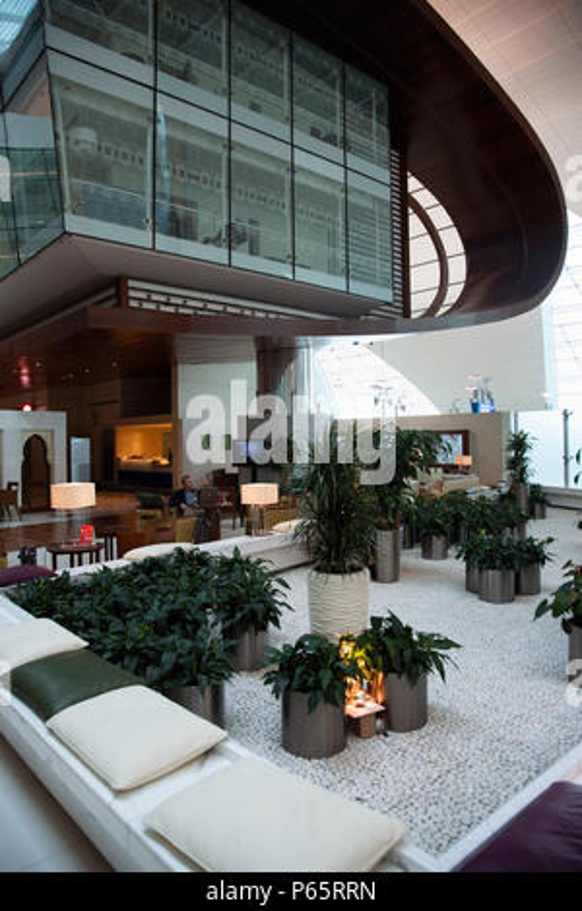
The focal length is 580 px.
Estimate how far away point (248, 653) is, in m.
4.605
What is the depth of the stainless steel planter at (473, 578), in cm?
669.3
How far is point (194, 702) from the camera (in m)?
3.484
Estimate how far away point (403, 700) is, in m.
3.650
